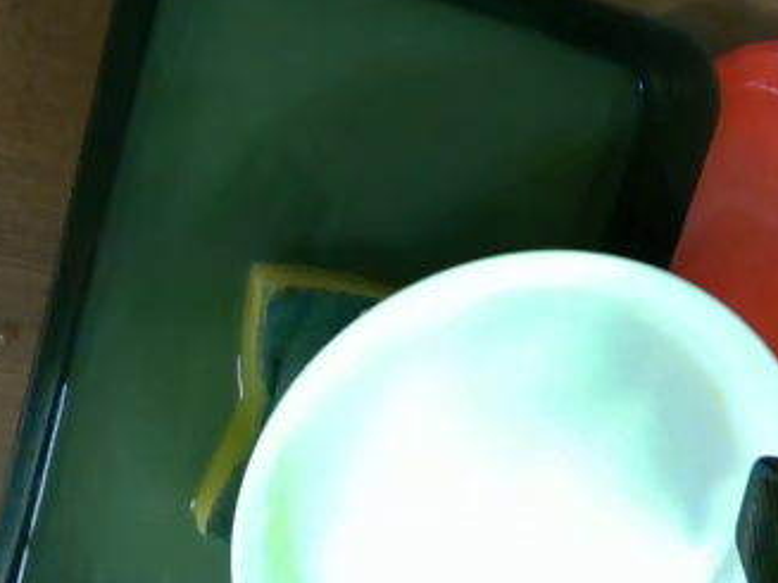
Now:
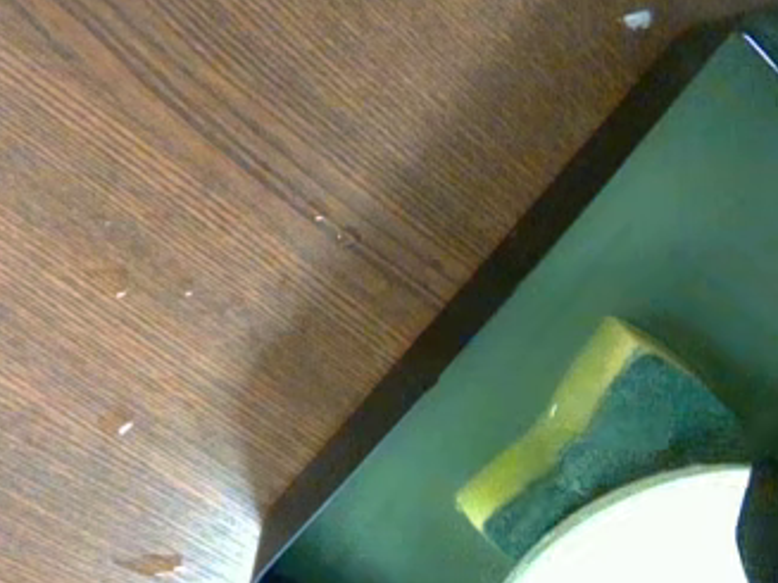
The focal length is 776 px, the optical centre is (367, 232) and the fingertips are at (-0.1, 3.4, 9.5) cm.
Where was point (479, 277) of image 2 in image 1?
[60, 280]
